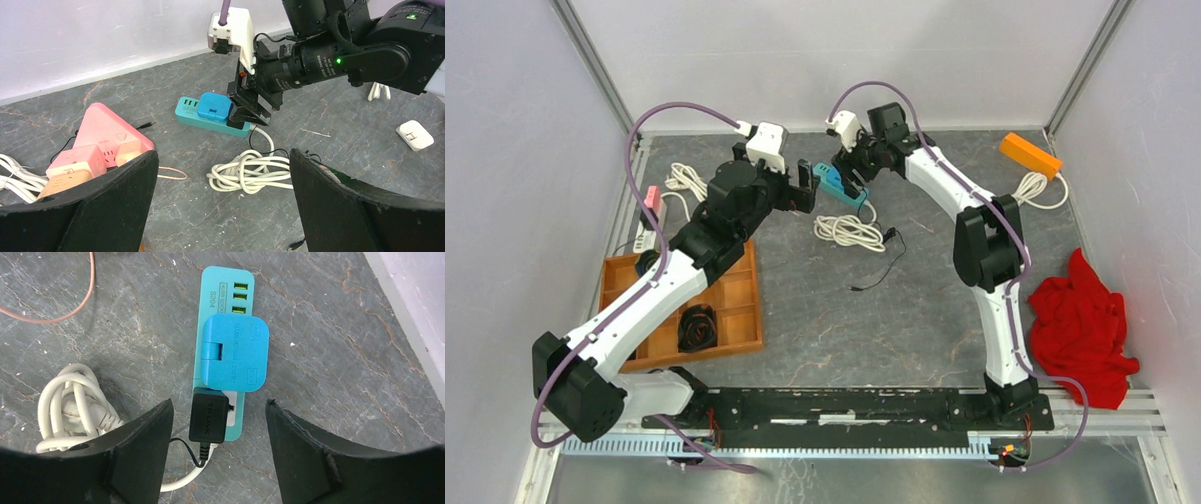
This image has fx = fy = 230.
[INFO] the pink triangular socket block seen at 104,136 left-right offset relative to the gripper: Left 8.2 in.
[INFO] fingers to the pink triangular socket block seen at 104,136 forward along the gripper's axis: 6.1 in.
